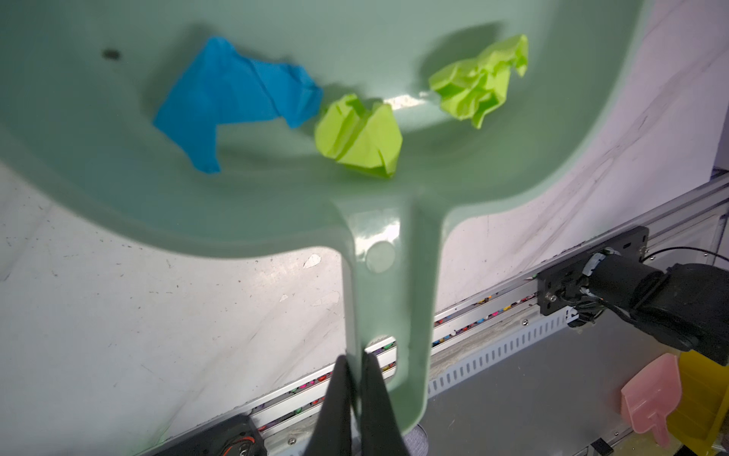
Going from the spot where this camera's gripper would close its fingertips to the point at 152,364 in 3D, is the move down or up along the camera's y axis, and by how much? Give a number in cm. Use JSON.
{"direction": "down", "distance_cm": 7.2}

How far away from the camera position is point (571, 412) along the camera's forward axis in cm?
50.3

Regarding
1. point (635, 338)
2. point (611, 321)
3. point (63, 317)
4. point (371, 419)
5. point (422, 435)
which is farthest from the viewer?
point (635, 338)

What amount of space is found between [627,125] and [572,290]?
0.211 metres

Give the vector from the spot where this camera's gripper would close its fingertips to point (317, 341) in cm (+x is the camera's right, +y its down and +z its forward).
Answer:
(-4.4, 7.0, 19.3)

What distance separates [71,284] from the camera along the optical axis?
205mm

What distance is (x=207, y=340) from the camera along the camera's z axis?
250 mm

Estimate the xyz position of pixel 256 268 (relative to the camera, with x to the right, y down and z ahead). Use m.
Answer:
(-0.096, 0.038, 0.243)

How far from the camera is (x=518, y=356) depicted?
401mm

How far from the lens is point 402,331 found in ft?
0.281

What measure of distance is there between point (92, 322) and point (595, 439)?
90.6 centimetres

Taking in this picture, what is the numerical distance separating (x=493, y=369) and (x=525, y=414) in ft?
0.516

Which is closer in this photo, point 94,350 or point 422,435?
point 94,350

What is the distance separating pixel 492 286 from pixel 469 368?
0.414 feet

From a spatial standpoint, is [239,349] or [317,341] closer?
[239,349]

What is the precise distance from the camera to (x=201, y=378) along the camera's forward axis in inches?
10.25

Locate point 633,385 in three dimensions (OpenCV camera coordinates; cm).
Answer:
(57.3, 31.1, 53.2)

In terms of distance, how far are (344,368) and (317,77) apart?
87 mm

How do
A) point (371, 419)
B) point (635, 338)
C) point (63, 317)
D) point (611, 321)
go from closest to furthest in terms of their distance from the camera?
1. point (371, 419)
2. point (63, 317)
3. point (611, 321)
4. point (635, 338)

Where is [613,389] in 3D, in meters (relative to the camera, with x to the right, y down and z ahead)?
(0.522, 0.313, 0.523)

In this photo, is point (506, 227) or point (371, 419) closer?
point (371, 419)

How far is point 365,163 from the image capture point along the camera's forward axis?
0.258 feet

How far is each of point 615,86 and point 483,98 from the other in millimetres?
32

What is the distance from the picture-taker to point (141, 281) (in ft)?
0.716

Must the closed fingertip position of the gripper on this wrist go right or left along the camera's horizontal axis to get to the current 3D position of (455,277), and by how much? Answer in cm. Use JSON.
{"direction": "right", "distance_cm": 12.1}

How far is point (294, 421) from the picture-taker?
0.316 m

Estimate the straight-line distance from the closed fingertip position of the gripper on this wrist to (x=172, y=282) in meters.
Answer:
0.209
